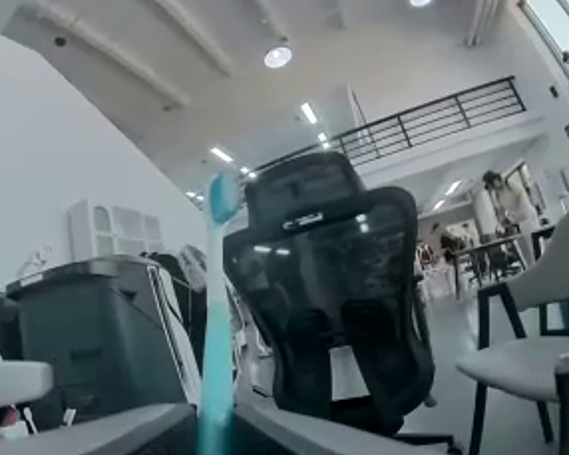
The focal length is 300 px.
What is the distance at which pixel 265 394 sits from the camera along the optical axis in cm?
204.1

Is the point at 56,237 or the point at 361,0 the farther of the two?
the point at 361,0

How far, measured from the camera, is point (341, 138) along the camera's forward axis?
5.629 m

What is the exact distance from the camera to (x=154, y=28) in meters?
4.388

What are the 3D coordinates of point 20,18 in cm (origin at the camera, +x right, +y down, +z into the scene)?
(-374.8, -336.6, 301.0)

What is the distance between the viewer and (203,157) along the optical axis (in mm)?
6958

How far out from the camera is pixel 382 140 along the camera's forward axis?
5.324 metres

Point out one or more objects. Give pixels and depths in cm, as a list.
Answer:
- brush (213, 396): 9.5 cm

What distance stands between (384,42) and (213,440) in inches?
257.95

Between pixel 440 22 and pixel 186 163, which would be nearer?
pixel 440 22

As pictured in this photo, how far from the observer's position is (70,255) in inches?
77.97

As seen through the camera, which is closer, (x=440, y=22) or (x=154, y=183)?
(x=154, y=183)

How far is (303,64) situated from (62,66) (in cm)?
440.1

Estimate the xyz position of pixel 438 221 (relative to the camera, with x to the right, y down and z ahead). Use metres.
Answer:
(3.029, -0.153, 5.790)

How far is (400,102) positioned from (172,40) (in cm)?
422.3

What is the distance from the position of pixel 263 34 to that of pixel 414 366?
6060 mm

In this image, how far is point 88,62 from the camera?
166.86 inches

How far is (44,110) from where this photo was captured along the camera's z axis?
2091mm
